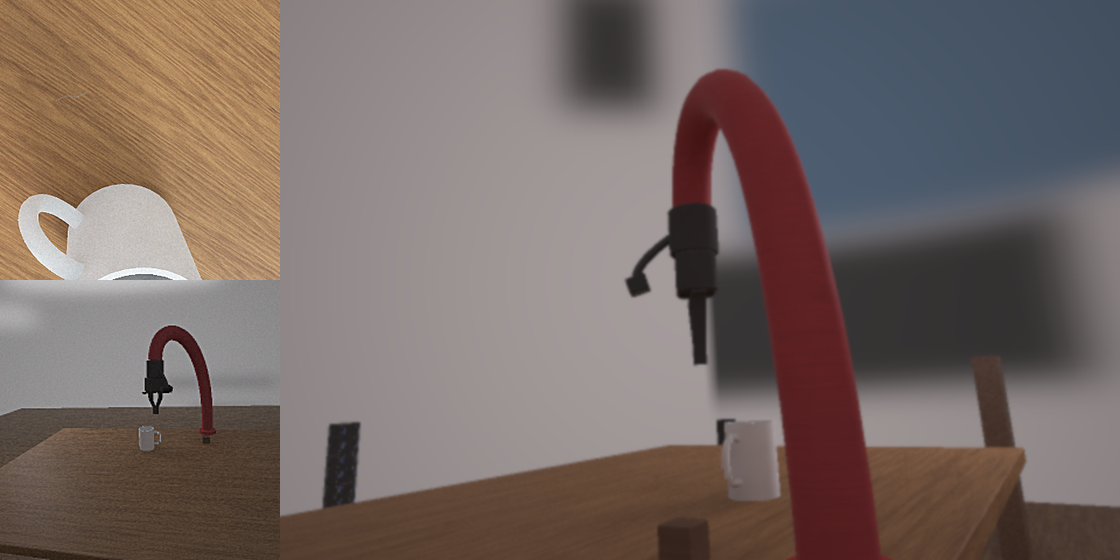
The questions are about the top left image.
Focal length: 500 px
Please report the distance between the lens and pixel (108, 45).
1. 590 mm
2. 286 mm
2
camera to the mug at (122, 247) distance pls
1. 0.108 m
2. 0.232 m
2
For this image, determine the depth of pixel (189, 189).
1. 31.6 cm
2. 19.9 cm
1
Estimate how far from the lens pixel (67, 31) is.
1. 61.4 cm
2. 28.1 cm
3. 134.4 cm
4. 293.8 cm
2
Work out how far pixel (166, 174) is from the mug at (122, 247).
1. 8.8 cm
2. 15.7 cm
1
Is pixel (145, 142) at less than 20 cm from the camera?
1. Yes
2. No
2
